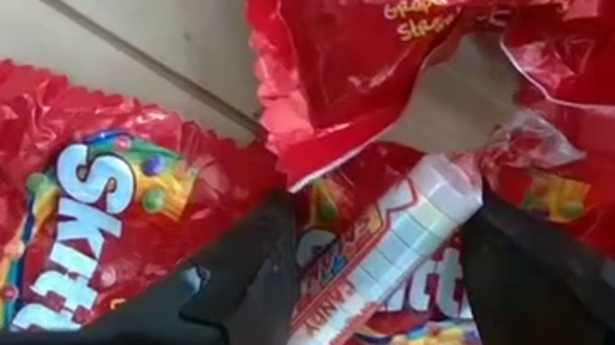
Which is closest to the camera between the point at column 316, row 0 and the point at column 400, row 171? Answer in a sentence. Pretty sure it's the point at column 316, row 0.
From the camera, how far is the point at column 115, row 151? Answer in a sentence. I'd estimate 0.101 m.
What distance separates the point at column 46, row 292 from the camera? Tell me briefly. 0.106 m from the camera.
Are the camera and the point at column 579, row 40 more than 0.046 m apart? Yes.
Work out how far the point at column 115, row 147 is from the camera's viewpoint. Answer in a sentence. Its depth is about 0.101 m.
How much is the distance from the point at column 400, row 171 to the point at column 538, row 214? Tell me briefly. About 0.027 m apart.
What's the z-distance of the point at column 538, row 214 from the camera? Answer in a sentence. That's 0.102 m.
